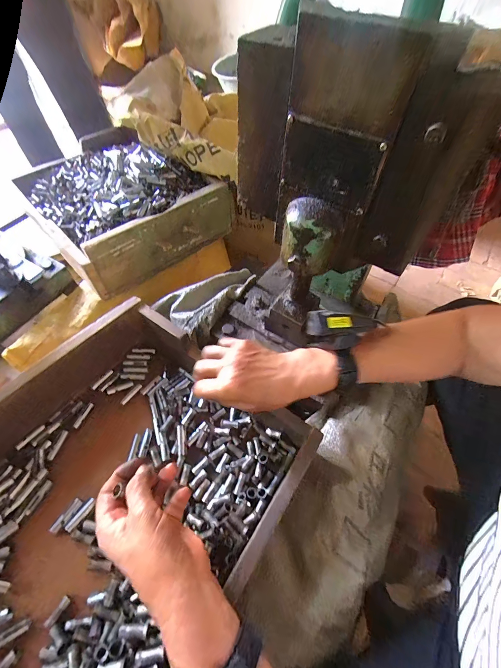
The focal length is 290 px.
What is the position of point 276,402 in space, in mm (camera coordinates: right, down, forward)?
(29, 79, 335)

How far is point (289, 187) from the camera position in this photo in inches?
11.68

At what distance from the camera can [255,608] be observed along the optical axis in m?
0.310

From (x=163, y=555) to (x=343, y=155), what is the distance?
1.160 ft

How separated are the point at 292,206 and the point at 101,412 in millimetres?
368

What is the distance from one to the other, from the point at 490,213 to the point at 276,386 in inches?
12.71

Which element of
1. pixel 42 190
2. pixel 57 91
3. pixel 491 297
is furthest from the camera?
pixel 491 297

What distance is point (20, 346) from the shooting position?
48.8cm

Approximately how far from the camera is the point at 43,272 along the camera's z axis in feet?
1.803

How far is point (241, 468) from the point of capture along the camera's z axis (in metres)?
0.375

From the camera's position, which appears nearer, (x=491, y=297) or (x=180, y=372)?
(x=180, y=372)

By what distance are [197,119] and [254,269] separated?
38.6cm

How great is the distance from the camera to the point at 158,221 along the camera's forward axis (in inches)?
21.26

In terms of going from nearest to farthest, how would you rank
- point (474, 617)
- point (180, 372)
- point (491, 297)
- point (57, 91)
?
point (474, 617)
point (180, 372)
point (57, 91)
point (491, 297)

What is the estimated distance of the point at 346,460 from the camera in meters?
0.398

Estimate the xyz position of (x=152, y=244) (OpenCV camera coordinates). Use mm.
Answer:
(-189, -170, 564)

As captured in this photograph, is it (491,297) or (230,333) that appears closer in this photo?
(230,333)

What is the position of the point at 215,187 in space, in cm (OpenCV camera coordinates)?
(-7.1, -30.0, 60.2)

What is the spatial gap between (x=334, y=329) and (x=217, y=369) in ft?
0.459

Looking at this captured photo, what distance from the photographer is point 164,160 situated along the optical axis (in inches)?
24.32

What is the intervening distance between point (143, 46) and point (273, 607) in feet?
7.047

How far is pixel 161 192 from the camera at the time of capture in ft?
1.905

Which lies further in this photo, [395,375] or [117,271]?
[117,271]
